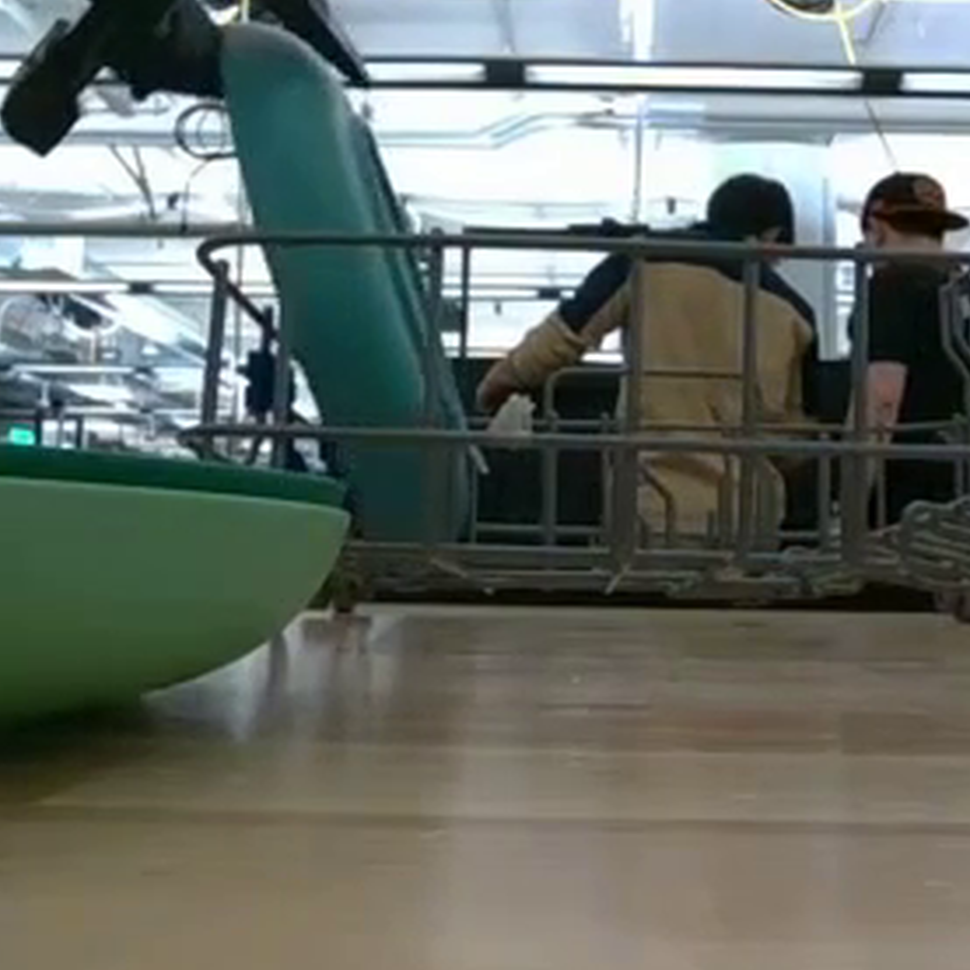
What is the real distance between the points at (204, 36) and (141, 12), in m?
0.023
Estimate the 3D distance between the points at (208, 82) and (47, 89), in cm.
5.6
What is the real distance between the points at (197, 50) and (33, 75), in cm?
5.9
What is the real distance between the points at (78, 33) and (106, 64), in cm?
2.0
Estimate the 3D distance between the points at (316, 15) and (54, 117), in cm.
10.4
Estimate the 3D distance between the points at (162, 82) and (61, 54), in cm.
4.1
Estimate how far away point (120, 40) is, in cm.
41.6
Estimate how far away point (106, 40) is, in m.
0.412
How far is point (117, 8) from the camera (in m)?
0.424
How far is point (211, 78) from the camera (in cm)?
42.9
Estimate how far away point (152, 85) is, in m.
0.421
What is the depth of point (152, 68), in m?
0.424
